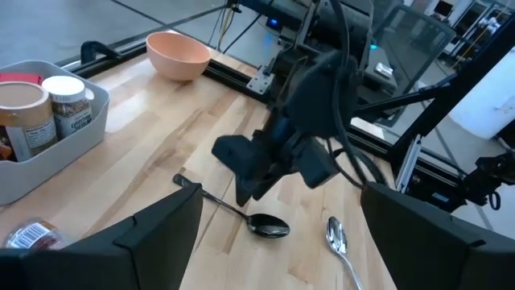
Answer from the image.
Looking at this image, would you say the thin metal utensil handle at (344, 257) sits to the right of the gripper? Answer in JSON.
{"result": true}
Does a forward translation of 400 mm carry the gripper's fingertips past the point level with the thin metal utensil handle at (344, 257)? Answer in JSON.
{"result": true}
